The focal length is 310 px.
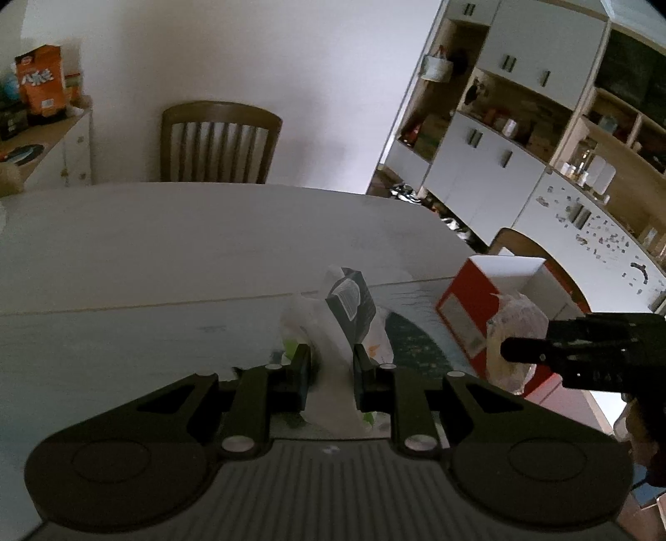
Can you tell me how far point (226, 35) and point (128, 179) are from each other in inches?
25.94

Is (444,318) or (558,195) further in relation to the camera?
(558,195)

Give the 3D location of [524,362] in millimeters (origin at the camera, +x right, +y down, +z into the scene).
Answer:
(133, 58, 179)

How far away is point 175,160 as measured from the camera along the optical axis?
1.01m

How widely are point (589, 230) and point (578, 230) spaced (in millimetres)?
78

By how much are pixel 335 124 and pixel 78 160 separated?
1019 millimetres

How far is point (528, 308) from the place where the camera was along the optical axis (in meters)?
0.20

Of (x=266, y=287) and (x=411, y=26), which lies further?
(x=411, y=26)

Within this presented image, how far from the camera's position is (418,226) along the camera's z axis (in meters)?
0.69

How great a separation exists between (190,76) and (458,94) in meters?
2.47

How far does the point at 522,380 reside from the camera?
0.19 meters

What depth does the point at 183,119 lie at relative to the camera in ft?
2.96

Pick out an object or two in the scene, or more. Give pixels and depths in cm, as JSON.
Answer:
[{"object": "patterned mat", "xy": [415, 345], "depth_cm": 41.2}, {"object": "bag", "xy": [516, 333], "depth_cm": 19.8}, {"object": "red box", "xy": [470, 308], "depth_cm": 41.7}]

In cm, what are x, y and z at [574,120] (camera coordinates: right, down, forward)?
(162.7, -105.4, 139.7)

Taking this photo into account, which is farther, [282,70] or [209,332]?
[282,70]

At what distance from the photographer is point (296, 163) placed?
4.240 feet

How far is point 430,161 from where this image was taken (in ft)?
8.60

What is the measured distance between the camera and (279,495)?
0.147 ft
